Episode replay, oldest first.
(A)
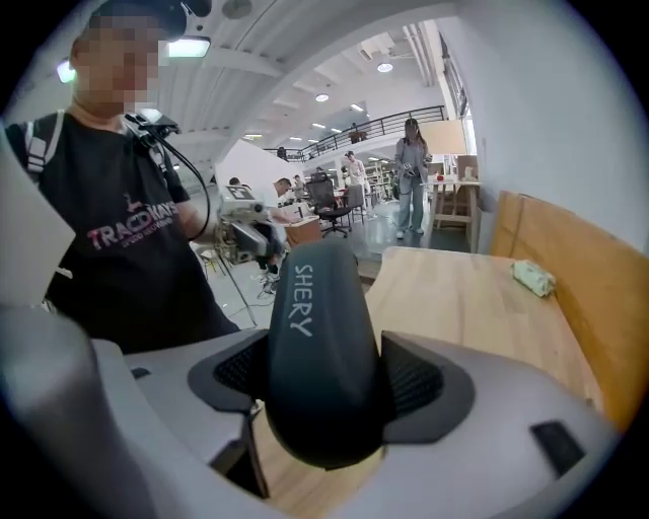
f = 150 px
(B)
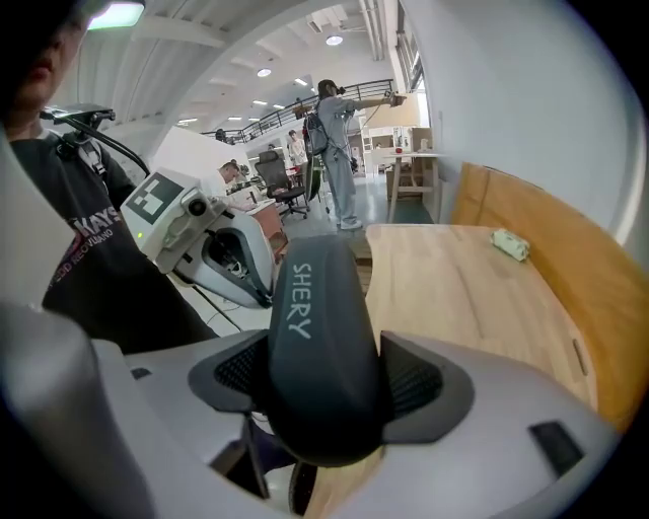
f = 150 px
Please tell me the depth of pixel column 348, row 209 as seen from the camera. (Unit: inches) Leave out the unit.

68.4

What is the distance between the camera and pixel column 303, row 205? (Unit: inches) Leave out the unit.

98.7

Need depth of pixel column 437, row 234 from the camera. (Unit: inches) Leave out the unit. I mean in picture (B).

22.8

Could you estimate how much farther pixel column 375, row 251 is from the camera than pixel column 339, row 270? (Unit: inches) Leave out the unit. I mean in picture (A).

67.1

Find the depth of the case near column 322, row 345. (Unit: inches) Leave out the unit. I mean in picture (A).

3.3

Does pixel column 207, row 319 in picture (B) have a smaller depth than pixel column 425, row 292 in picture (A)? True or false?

false

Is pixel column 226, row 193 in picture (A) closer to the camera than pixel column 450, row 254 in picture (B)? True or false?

true

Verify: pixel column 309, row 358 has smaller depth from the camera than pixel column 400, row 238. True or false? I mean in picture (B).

true

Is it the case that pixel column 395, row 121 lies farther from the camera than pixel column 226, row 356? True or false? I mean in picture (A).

true

